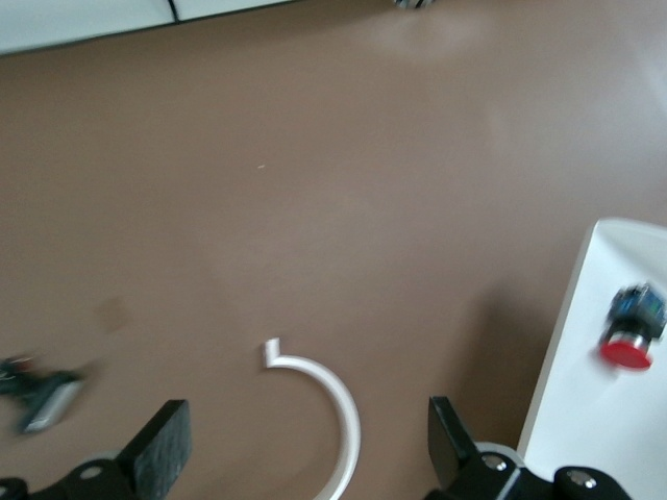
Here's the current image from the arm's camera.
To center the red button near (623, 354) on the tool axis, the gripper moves 0.263m right and 0.043m down.
